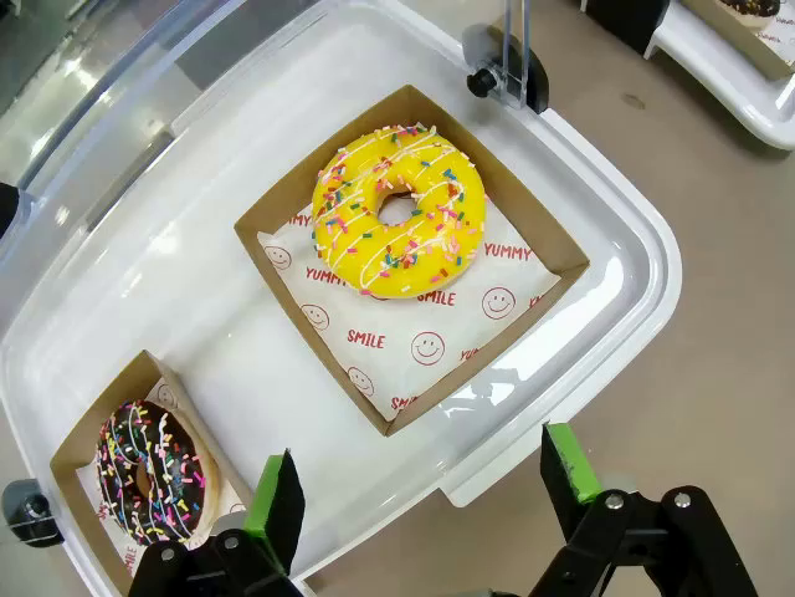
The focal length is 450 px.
If the photo is cropped starting at the upper edge, would the sprinkled donut at pixel (158, 481) be removed before the yellow donut at pixel (406, 260)?
=> no
Supposing the image were spun a quarter turn twice, would the sprinkled donut at pixel (158, 481) lie to the left or right of the yellow donut at pixel (406, 260)?
=> right
The yellow donut at pixel (406, 260) is not as close as the sprinkled donut at pixel (158, 481) to which side edge of the photo, right or left?
=> left
Working up from the photo's lower edge, would the sprinkled donut at pixel (158, 481) be met later than the yellow donut at pixel (406, 260)?
=> no
